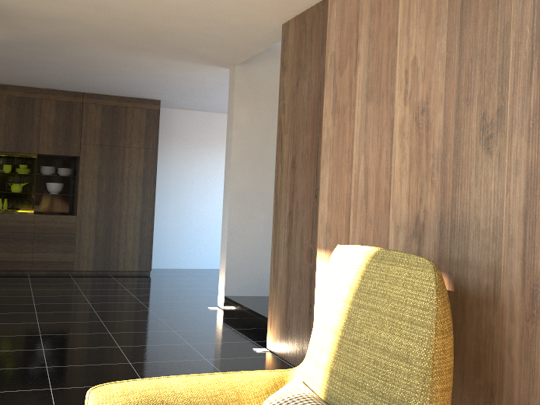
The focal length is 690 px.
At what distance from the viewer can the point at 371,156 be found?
8.11ft

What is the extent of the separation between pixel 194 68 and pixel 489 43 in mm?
6348

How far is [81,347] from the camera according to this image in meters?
5.54

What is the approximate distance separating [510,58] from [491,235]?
1.55 ft

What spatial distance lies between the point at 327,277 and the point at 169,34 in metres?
4.64

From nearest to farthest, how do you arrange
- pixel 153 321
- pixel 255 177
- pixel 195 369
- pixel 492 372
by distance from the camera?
pixel 492 372
pixel 195 369
pixel 153 321
pixel 255 177

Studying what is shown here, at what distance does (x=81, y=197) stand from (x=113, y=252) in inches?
37.2

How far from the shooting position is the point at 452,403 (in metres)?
1.96

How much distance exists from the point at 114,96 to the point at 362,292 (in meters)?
9.15

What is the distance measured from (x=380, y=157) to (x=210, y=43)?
4508 millimetres

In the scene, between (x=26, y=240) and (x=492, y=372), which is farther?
(x=26, y=240)

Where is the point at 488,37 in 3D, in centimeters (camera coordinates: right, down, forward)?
(60, -46, 187)

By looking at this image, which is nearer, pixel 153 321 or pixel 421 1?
pixel 421 1

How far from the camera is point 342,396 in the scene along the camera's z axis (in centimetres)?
185

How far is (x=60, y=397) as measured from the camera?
4173mm

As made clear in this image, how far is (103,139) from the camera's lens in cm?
1044

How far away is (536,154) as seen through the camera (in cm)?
167

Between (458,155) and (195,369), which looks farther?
(195,369)

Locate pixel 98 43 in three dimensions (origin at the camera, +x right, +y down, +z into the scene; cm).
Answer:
(-170, -158, 689)

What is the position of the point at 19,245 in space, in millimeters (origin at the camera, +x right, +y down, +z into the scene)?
(-3571, 607, 10071)

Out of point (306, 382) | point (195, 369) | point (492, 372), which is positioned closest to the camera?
point (492, 372)

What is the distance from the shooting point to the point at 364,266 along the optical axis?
1961mm

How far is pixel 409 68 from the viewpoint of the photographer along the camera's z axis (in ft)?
7.38
